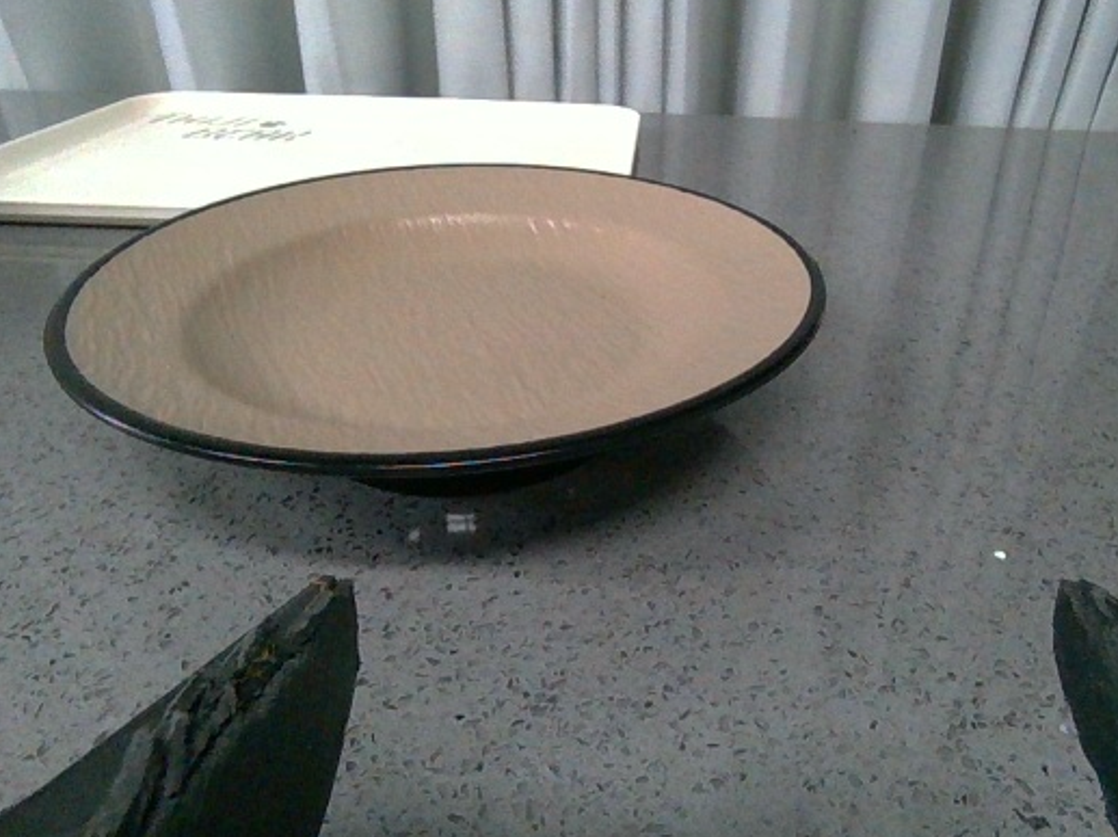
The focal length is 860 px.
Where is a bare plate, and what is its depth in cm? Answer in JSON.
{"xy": [444, 303], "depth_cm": 30.8}
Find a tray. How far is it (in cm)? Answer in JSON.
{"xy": [271, 141], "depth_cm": 59.2}
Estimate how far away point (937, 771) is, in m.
0.17
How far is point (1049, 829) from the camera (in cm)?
15.8
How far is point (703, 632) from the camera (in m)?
0.20
